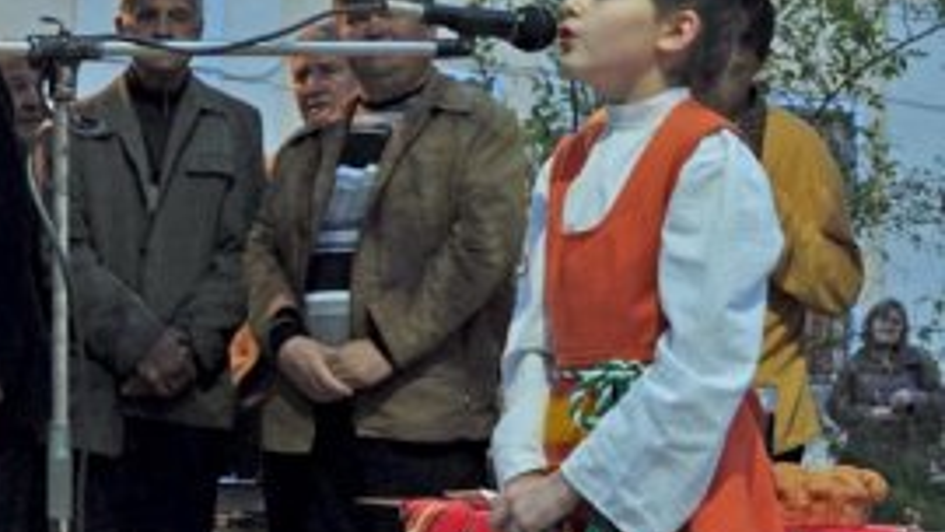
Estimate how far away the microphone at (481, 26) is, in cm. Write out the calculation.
Edges: (392, 12), (556, 17)
Real size parallel to the image plane ≈ 21.9 cm
Size in pixels = √((556 − 392)² + (17 − 12)²) = 164 px
Focal length ≈ 2960 px
Depth = focal length × real size ÷ size in pixels = 2960 × 21.9 ÷ 164 = 395.3 cm
